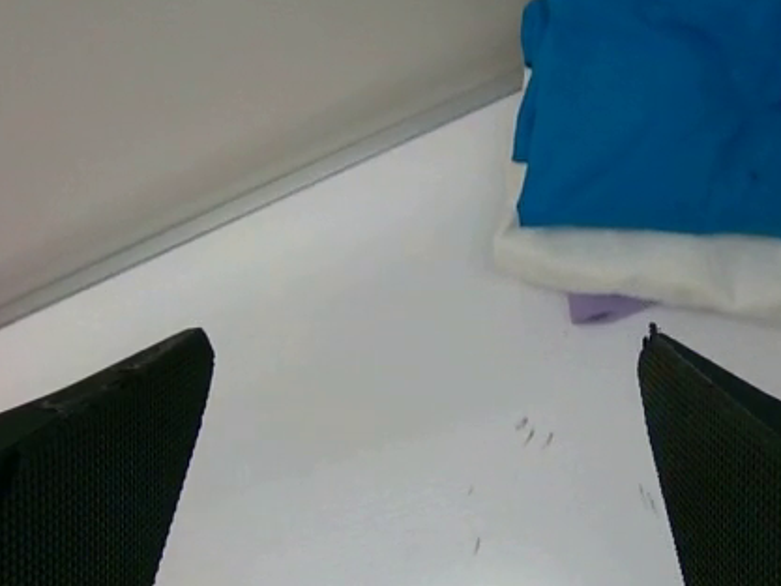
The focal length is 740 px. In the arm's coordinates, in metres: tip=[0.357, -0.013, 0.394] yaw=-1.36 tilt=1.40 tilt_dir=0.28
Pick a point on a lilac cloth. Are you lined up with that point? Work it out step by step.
Lilac cloth: pixel (607, 306)
Spot straight below the gripper: (660, 564)
Offset right in the image ≈ -0.013 m
Offset up in the image ≈ 0.170 m
Image right, in the arm's axes = (cos(yaw), sin(yaw)) = (cos(-1.36), sin(-1.36)) = (0.209, -0.978)
Image up, in the arm's axes = (-sin(yaw), cos(yaw)) = (0.978, 0.209)
Move = offset right × image right + offset up × image up = -0.013 × (0.209, -0.978) + 0.170 × (0.978, 0.209) = (0.164, 0.048) m
Target = tip + move = (0.357, -0.013) + (0.164, 0.048) = (0.521, 0.035) m
Distance to move = √(0.164² + 0.048²) = 0.171 m
Lined up (within 0.02 m)? 0.171 ≥ 0.02, so no
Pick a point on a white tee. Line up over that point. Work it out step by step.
White tee: pixel (735, 263)
Spot straight below the gripper: (660, 564)
Offset right in the image ≈ 0.076 m
Offset up in the image ≈ 0.162 m
Image right, in the arm's axes = (cos(yaw), sin(yaw)) = (cos(-1.36), sin(-1.36)) = (0.209, -0.978)
Image up, in the arm's axes = (-sin(yaw), cos(yaw)) = (0.978, 0.209)
Move = offset right × image right + offset up × image up = 0.076 × (0.209, -0.978) + 0.162 × (0.978, 0.209) = (0.174, -0.040) m
Target = tip + move = (0.357, -0.013) + (0.174, -0.040) = (0.531, -0.053) m
Distance to move = √(0.174² + (-0.040)²) = 0.179 m
Lined up before moving (within 0.02 m)? 0.179 ≥ 0.02, so no
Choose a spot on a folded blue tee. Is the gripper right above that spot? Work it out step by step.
Folded blue tee: pixel (678, 73)
Spot straight below the gripper: (660, 564)
Offset right in the image ≈ 0.063 m
Offset up in the image ≈ 0.273 m
Image right, in the arm's axes = (cos(yaw), sin(yaw)) = (cos(-1.36), sin(-1.36)) = (0.209, -0.978)
Image up, in the arm's axes = (-sin(yaw), cos(yaw)) = (0.978, 0.209)
Move = offset right × image right + offset up × image up = 0.063 × (0.209, -0.978) + 0.273 × (0.978, 0.209) = (0.280, -0.005) m
Target = tip + move = (0.357, -0.013) + (0.280, -0.005) = (0.637, -0.018) m
Distance to move = √(0.280² + (-0.005)²) = 0.280 m
Lined up (within 0.02 m)? 0.280 ≥ 0.02, so no
